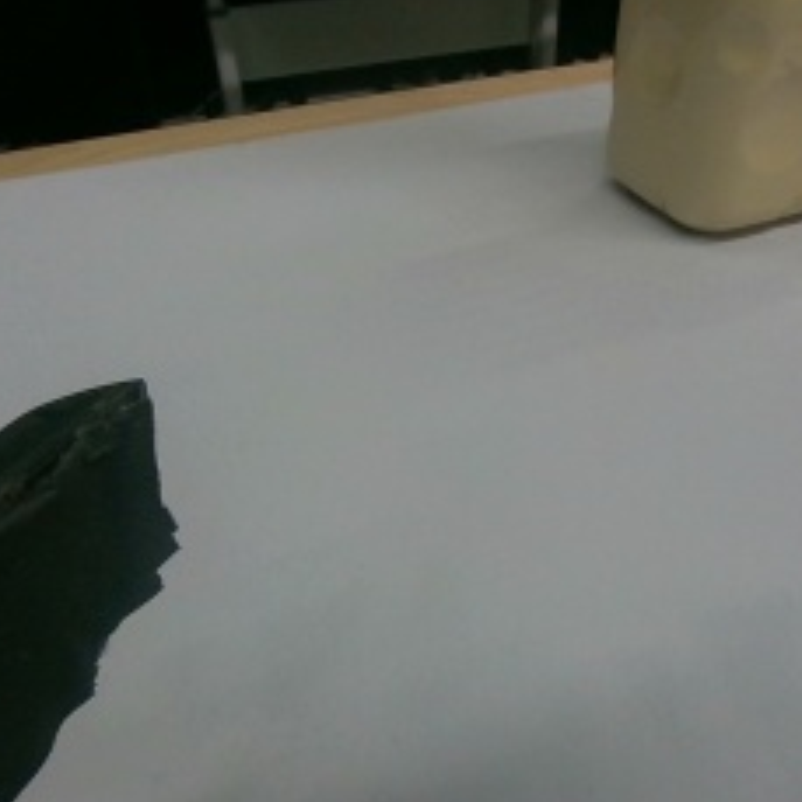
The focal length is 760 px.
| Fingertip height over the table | 77 mm |
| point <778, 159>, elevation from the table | 35 mm |
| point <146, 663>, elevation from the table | 0 mm |
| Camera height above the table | 156 mm |
